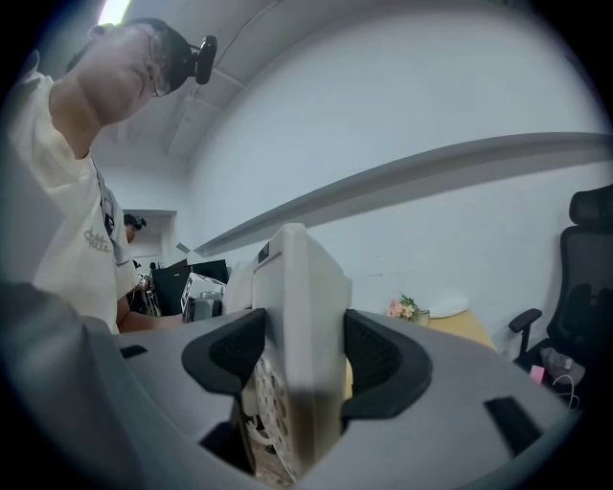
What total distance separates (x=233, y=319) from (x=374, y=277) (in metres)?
0.81

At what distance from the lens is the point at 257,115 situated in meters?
1.02

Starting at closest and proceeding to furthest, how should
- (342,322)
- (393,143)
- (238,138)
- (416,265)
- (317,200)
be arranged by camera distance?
(342,322) → (393,143) → (416,265) → (317,200) → (238,138)

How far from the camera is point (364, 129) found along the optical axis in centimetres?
56.5

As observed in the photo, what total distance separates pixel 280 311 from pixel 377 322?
0.172 ft

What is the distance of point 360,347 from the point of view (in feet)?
0.22

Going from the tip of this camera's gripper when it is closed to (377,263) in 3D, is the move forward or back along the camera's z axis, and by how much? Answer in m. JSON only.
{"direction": "forward", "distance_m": 0.628}

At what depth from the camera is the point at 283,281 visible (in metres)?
0.07

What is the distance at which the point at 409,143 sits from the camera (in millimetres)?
465

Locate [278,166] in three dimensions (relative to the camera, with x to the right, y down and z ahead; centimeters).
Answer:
(-18.2, -50.2, 88.3)

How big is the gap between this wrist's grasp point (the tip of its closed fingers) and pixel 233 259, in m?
1.69

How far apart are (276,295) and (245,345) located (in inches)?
1.34

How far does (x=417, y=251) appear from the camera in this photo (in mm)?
620

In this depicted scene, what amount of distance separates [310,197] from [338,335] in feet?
2.73

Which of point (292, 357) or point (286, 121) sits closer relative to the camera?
point (292, 357)

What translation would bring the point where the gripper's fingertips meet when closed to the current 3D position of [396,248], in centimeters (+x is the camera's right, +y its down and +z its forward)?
(47.4, -2.0, 57.3)

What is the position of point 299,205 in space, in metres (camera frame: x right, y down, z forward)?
(-0.045, -0.253, 0.974)

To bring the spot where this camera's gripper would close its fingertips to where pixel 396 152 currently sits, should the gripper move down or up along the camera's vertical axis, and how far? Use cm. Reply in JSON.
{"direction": "up", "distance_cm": 43.6}

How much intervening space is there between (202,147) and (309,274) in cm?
290.4

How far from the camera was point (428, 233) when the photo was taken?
58.5cm

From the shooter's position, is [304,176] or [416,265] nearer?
[416,265]

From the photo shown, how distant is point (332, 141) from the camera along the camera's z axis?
661mm

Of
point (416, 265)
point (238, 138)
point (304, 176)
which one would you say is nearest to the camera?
point (416, 265)

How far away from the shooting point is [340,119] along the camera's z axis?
0.63 metres

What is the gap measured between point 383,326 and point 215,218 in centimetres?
173.6

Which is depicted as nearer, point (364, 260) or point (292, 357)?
point (292, 357)

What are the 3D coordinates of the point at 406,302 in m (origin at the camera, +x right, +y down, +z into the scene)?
(0.463, 0.281, 0.559)
